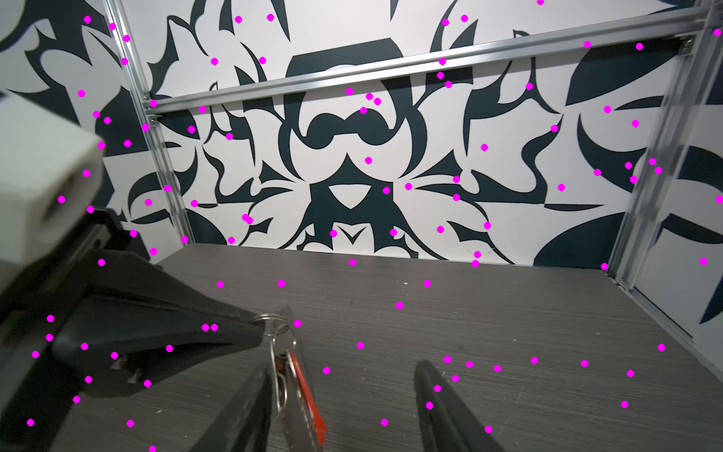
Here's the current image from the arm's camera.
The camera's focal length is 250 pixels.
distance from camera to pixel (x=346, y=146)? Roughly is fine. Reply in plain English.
610 mm, roughly.
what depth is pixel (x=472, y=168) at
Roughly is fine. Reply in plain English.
557 mm, roughly.
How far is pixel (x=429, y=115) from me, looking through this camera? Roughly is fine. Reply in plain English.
542 mm or so.
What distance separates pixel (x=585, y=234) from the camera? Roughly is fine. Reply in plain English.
It's about 542 mm away.
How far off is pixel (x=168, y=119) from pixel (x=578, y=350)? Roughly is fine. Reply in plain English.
My estimate is 1027 mm.
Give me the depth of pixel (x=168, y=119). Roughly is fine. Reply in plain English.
723 mm.
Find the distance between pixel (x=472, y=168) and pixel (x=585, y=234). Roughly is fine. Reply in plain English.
Just about 272 mm.
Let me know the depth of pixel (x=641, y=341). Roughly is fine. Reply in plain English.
372 mm, roughly.
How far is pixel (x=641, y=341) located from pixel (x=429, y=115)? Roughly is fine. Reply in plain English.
approx 491 mm
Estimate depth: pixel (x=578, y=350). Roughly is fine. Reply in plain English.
About 366 mm.
